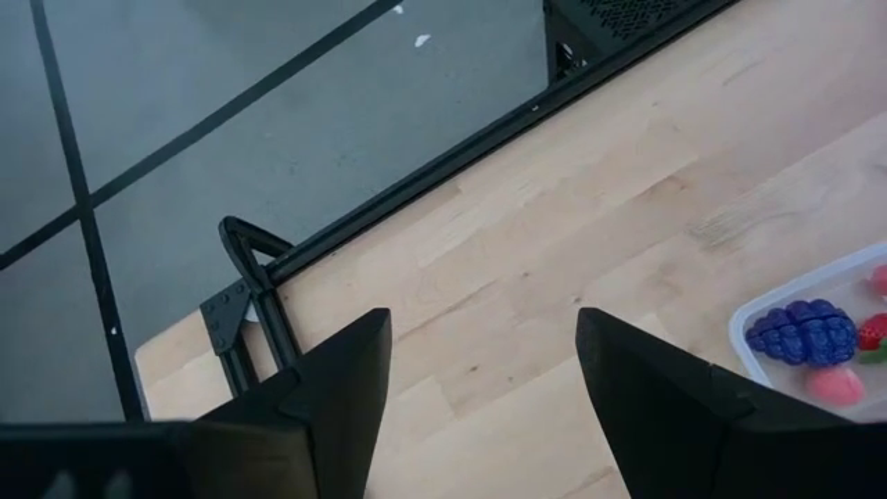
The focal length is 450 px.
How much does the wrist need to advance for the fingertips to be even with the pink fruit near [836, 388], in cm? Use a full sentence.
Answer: Measured along the approach axis, the fingertips are short of the pink fruit near [836, 388] by 16.9 cm.
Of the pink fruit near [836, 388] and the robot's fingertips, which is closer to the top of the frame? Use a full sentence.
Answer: The robot's fingertips are closer to the top edge than the pink fruit near [836, 388].
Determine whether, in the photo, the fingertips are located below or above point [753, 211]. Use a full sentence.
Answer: The fingertips appear below point [753, 211] in the photo.
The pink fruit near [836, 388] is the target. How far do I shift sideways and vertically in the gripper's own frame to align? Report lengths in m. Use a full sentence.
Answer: The sideways and vertical offset from the gripper's axis to the pink fruit near [836, 388] is 0.267 m to the right and 0.143 m down.
